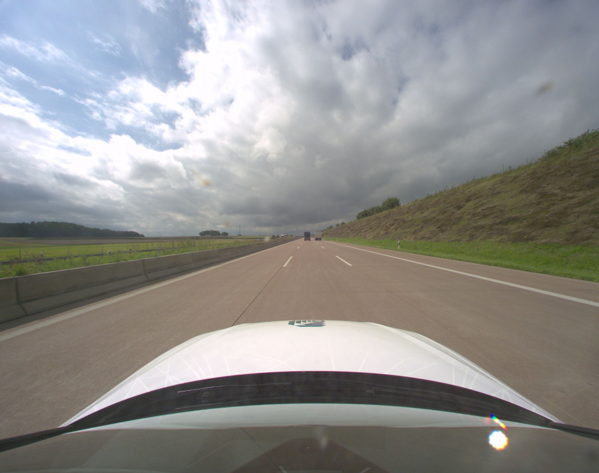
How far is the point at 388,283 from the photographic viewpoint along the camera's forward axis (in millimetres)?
7130

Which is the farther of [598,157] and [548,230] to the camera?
[598,157]

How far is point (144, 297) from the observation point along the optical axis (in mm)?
5776

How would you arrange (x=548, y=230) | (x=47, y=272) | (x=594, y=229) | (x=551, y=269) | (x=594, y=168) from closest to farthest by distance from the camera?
(x=47, y=272), (x=551, y=269), (x=594, y=229), (x=548, y=230), (x=594, y=168)

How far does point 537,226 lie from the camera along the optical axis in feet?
50.0

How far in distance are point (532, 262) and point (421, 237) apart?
1701cm

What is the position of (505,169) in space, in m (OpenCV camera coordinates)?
(26.78, -8.56, 29.71)

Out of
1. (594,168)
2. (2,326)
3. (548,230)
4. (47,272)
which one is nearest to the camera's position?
(2,326)

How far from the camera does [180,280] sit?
812 cm

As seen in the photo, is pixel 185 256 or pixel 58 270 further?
pixel 185 256

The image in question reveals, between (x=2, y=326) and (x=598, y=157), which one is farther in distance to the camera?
(x=598, y=157)

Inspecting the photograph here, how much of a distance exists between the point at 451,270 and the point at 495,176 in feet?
102

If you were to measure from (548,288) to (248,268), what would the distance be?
10652 mm

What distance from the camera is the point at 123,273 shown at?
23.8 ft

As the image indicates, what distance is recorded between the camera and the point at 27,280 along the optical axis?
478 centimetres

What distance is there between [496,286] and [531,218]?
1517 centimetres

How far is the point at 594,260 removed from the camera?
10.1m

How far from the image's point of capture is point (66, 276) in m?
5.55

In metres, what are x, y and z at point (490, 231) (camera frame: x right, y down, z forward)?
(15.67, -0.33, 18.82)

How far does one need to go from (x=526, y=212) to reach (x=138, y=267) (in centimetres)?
2560

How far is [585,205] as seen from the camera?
14.0m

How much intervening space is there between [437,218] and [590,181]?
1567 centimetres

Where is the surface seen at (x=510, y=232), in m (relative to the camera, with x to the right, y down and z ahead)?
(15.43, -0.19, 16.70)
